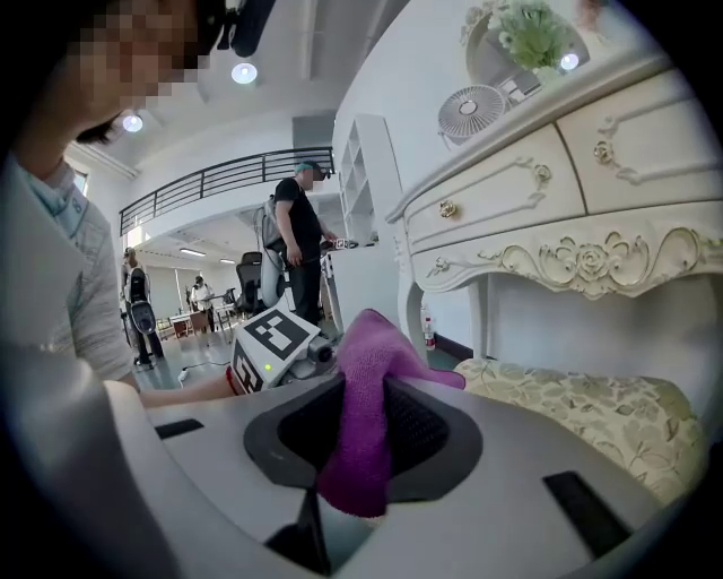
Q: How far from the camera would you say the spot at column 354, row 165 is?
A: It's about 1.27 m away.
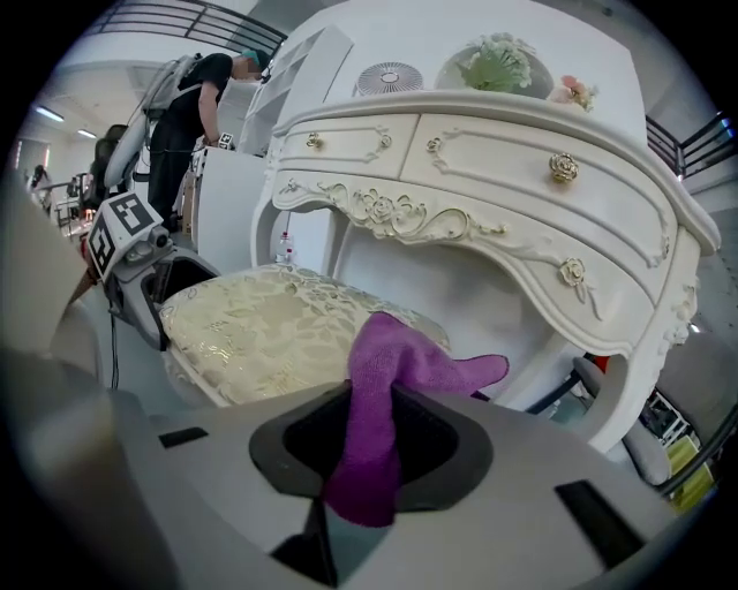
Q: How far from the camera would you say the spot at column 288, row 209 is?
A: It's about 0.36 m away.
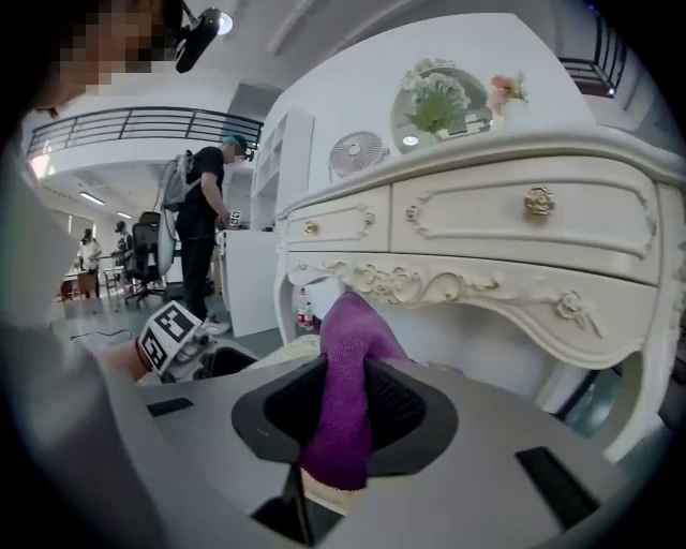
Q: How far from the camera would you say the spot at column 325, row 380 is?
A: It's about 0.09 m away.
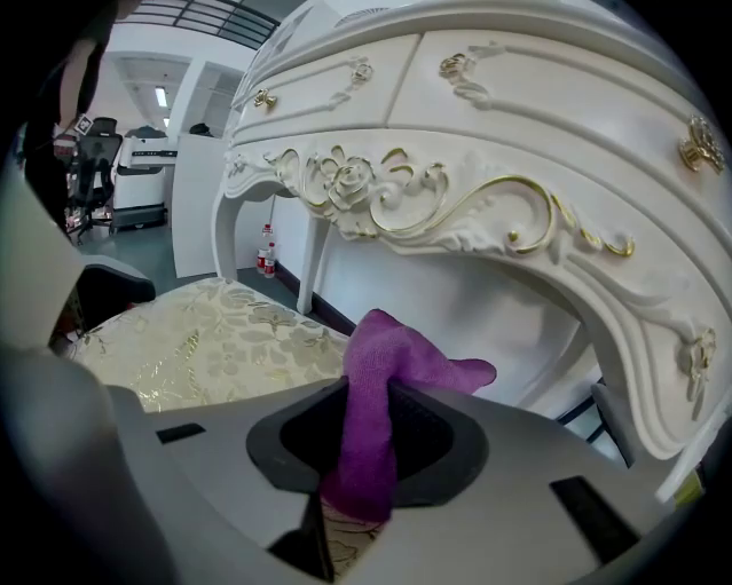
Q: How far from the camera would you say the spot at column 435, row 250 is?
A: It's about 0.10 m away.
